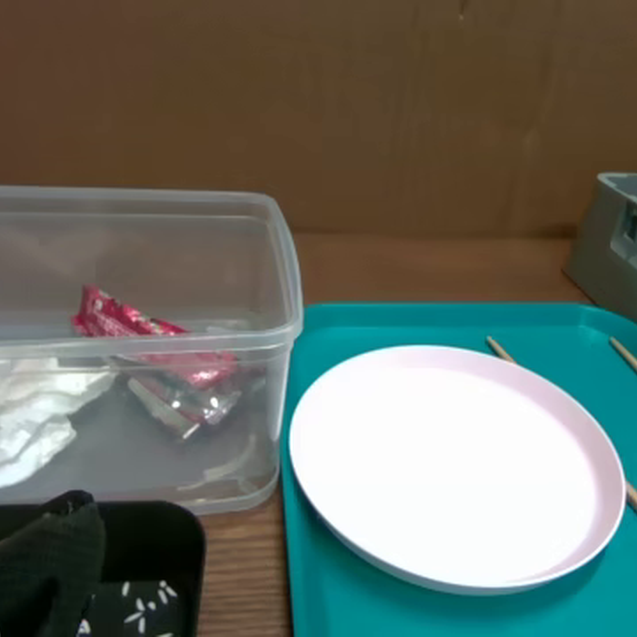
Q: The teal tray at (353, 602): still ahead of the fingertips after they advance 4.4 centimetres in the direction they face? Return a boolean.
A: True
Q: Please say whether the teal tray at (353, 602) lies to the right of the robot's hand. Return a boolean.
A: False
